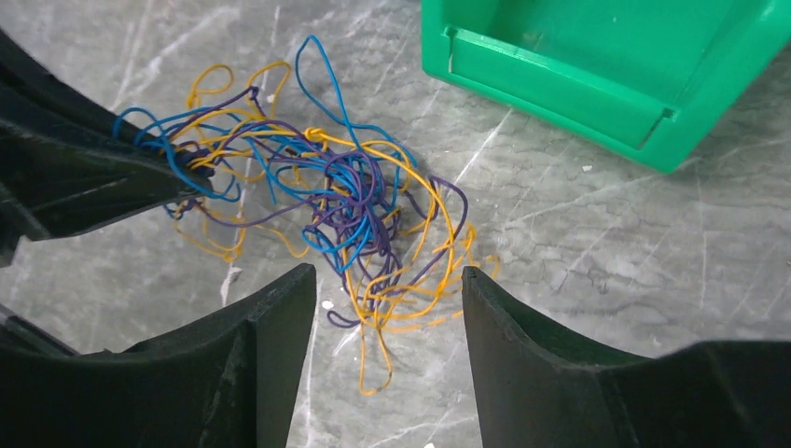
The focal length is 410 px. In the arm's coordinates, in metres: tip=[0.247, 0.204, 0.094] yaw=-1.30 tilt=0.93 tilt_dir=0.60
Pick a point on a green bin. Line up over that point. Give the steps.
Green bin: at (630, 70)
Going straight down, the gripper lands at: (454, 254)
Gap right in the picture ~ 0.086 m
Gap up in the picture ~ 0.090 m
Picture right, in the arm's axes = (cos(yaw), sin(yaw)) = (cos(-1.30), sin(-1.30)) = (0.267, -0.964)
Picture up, in the arm's axes = (-sin(yaw), cos(yaw)) = (0.964, 0.267)
Move = gap right * picture right + gap up * picture up = 0.086 * (0.267, -0.964) + 0.090 * (0.964, 0.267) = (0.110, -0.059) m
Goal = tip + move = (0.247, 0.204) + (0.110, -0.059) = (0.357, 0.145) m
Length of the move = sqrt(0.110**2 + (-0.059)**2) = 0.125 m
Lined up before the move (within 0.02 m)? 0.125 >= 0.02, so no
